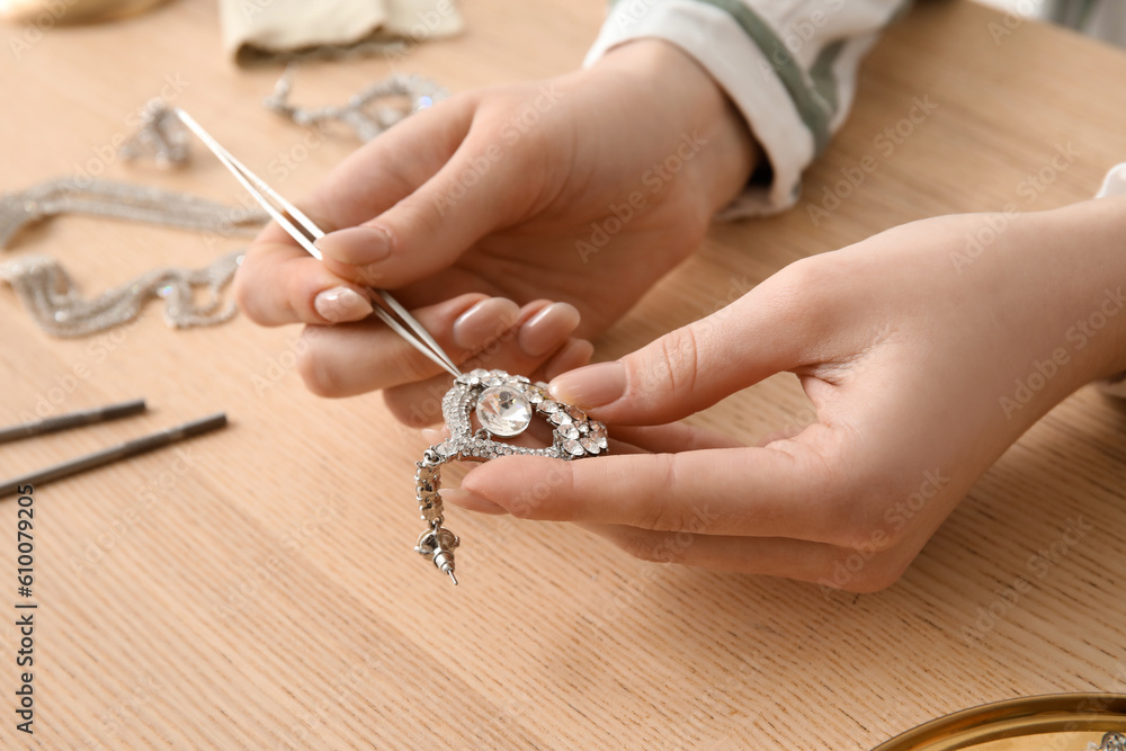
The distance between the lens and the metal tweezers is 33.2 centimeters.
